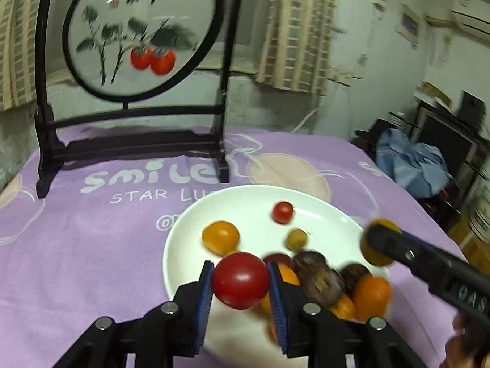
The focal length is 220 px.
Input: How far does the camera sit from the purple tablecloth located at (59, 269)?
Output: 18.5 cm
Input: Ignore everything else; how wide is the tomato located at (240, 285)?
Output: 2.8 cm
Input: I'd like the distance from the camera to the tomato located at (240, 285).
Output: 9.9 cm
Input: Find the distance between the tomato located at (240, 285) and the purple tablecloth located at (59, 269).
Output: 22.7 cm
